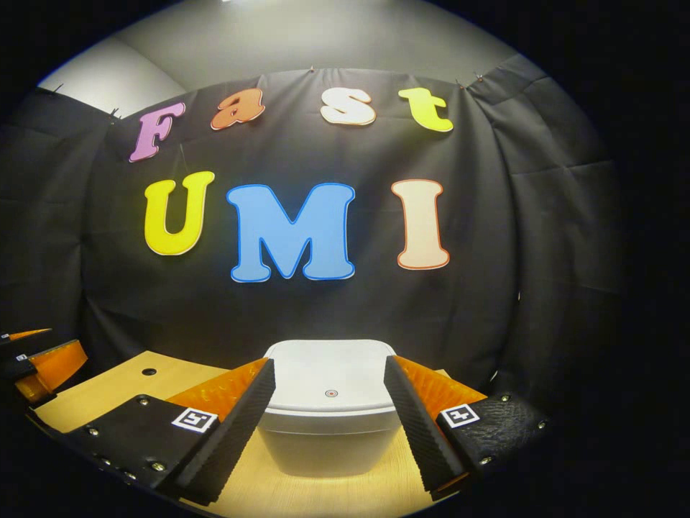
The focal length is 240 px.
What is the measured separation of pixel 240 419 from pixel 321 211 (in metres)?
0.584

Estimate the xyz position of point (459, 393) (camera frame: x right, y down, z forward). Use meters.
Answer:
(0.061, 0.078, 0.088)

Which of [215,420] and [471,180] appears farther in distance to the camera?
[471,180]

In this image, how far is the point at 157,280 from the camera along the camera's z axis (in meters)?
0.559

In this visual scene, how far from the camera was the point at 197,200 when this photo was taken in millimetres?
573

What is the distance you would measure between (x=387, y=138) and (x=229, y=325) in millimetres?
820

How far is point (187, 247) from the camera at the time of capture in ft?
1.875

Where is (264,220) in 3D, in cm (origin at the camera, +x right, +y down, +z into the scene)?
(-21.9, -12.1, 59.0)

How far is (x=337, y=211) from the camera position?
2.011 ft

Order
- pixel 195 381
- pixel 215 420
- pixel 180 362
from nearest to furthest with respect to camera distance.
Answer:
pixel 215 420
pixel 195 381
pixel 180 362

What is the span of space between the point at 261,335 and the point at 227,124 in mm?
806

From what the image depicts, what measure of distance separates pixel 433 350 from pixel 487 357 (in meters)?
0.256

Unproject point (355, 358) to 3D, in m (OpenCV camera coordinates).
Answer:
(0.018, 0.167, 0.309)

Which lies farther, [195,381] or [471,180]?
[471,180]

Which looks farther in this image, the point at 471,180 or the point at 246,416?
the point at 471,180

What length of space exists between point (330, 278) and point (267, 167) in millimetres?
416

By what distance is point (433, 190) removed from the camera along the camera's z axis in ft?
2.103

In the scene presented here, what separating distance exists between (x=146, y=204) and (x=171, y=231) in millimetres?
177

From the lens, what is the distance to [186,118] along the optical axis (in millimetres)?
555

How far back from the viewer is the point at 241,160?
1.935 ft

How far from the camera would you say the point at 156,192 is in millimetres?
551

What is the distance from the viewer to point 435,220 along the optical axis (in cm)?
64.2

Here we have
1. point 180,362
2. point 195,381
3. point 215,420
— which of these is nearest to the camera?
point 215,420
